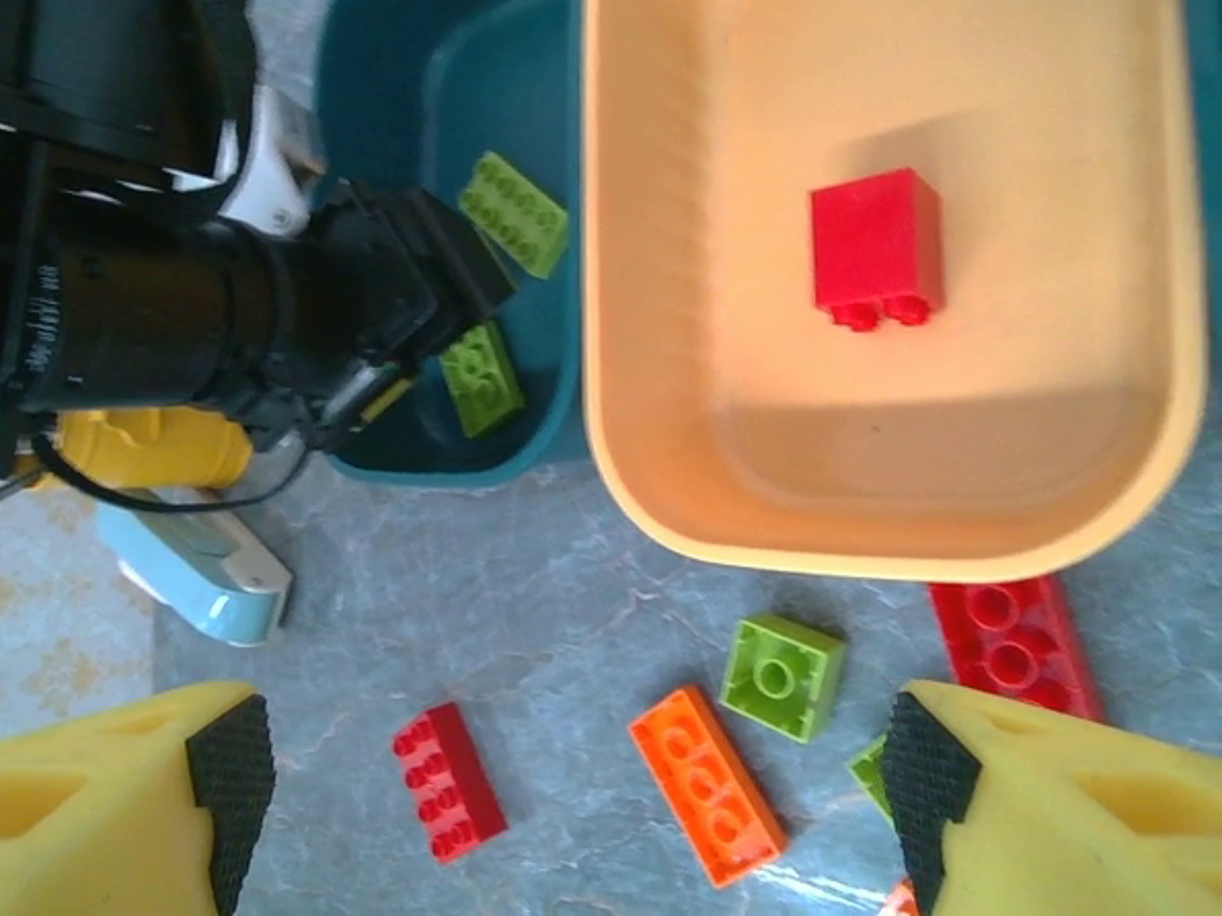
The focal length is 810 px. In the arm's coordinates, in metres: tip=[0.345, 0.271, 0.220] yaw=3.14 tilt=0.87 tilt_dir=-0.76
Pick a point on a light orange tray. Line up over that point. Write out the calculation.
Light orange tray: pixel (617, 444)
Going straight down, the gripper lands at: (983, 583)
Error right in the picture ~ -0.099 m
Error up in the picture ~ 0.043 m
Picture right, in the arm's axes = (cos(yaw), sin(yaw)) = (cos(3.14), sin(3.14)) = (-1.000, 0.002)
Picture up, in the arm's axes = (-sin(yaw), cos(yaw)) = (-0.002, -1.000)
Move = error right * picture right + error up * picture up = -0.099 * (-1.000, 0.002) + 0.043 * (-0.002, -1.000) = (0.099, -0.043) m
New position = tip + move = (0.345, 0.271) + (0.099, -0.043) = (0.444, 0.228) m
Distance to move = sqrt(0.099**2 + (-0.043)**2) = 0.108 m
Lined up before moving (within 0.02 m)? 0.108 >= 0.02, so no
